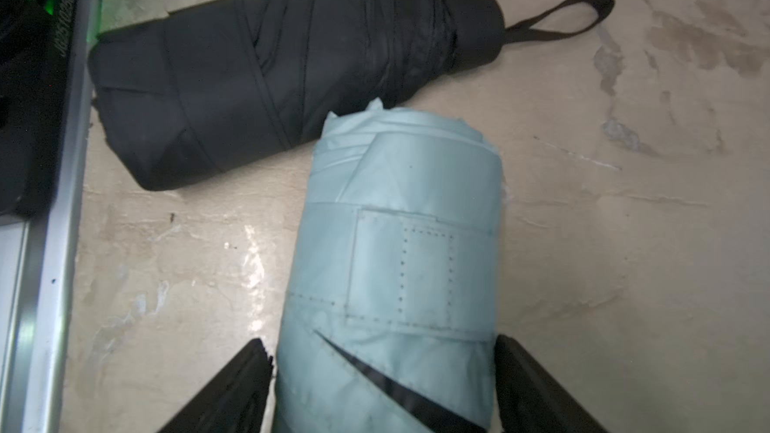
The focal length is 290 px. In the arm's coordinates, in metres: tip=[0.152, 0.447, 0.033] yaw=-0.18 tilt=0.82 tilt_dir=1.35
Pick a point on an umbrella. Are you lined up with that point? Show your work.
Umbrella: pixel (222, 82)
Going straight down, the gripper lands at: (383, 357)
Offset right in the image ≈ -0.059 m
Offset up in the image ≈ 0.083 m
Image right, in the arm's axes = (cos(yaw), sin(yaw)) = (cos(-0.18), sin(-0.18)) = (0.984, -0.179)
Image up, in the arm's axes = (-sin(yaw), cos(yaw)) = (0.179, 0.984)
Move = offset right * image right + offset up * image up = -0.059 * (0.984, -0.179) + 0.083 * (0.179, 0.984) = (-0.043, 0.092) m
New position = tip + move = (0.152, 0.447) + (-0.043, 0.092) = (0.109, 0.539) m
Distance to move = sqrt((-0.043)^2 + 0.092^2) = 0.102 m
Lined up (within 0.02 m)? 0.102 >= 0.02, so no
